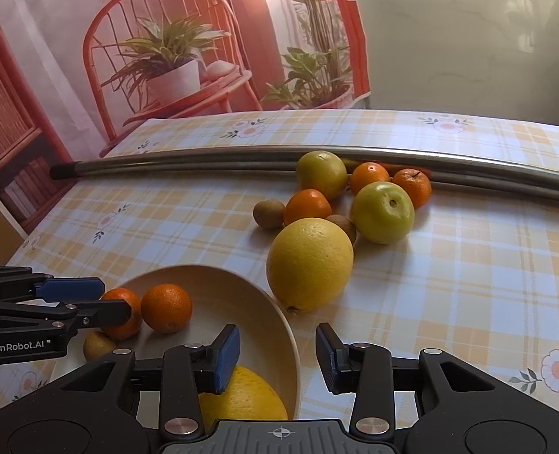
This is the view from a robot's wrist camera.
(1) Tell me the distance from the viewpoint to the large yellow citrus located at (310, 264).
Solution: approximately 19.2 centimetres
(2) depth of the green apple located at (384, 212) relative to the beige bowl located at (288, 334), how much more
Solution: approximately 4.1 centimetres
(3) Which has the larger depth value, the point at (400, 260) or the point at (512, 328)?
Solution: the point at (400, 260)
